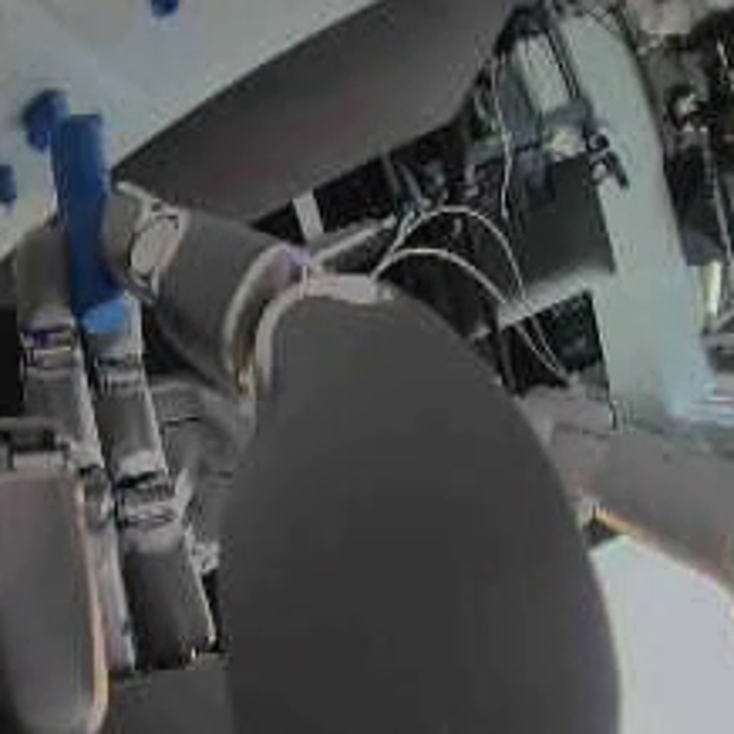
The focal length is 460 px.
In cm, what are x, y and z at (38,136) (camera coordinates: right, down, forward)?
(-14.5, -9.1, 16.2)

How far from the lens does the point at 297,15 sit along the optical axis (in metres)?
0.239

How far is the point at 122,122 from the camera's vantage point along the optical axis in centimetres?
23.3

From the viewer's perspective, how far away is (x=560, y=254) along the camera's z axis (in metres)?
1.494

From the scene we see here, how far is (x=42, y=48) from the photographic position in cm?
14.2

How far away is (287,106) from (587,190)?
139.3 cm

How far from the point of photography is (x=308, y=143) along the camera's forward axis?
0.471 m

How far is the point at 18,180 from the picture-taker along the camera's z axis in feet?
0.683

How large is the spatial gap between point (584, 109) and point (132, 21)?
1.438m

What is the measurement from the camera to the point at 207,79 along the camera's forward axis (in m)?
0.250

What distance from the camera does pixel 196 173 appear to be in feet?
1.279

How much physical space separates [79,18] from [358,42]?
8.74 inches

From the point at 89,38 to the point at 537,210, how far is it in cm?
155.3

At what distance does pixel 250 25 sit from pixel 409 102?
320mm

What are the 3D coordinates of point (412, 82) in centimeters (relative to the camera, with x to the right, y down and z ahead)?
(5.8, -23.5, 45.3)

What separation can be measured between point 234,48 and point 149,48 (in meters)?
0.061

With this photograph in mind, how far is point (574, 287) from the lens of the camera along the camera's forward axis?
149.7cm

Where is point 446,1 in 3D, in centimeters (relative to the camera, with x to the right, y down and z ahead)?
(7.4, -22.0, 31.7)
